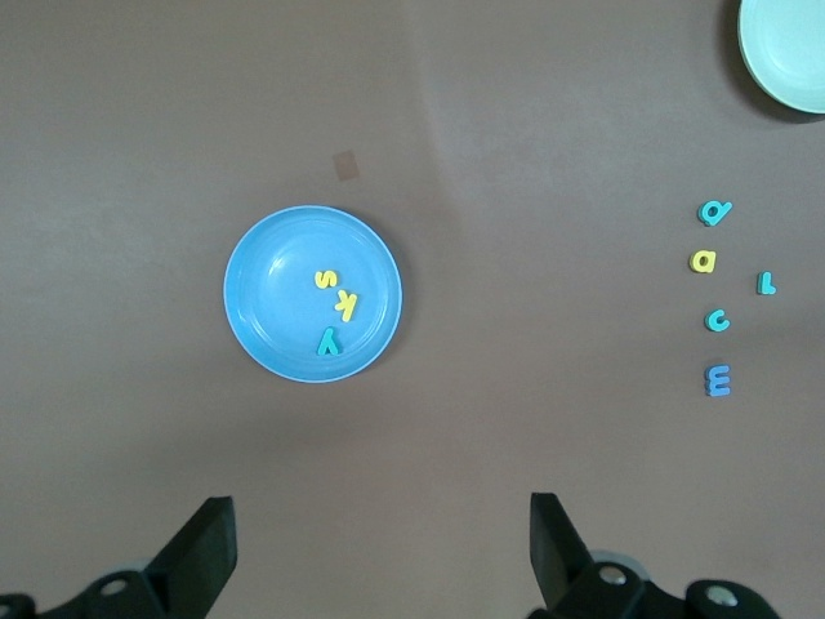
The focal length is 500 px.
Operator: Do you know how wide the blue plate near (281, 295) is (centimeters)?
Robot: Around 19.6 cm, I'd say.
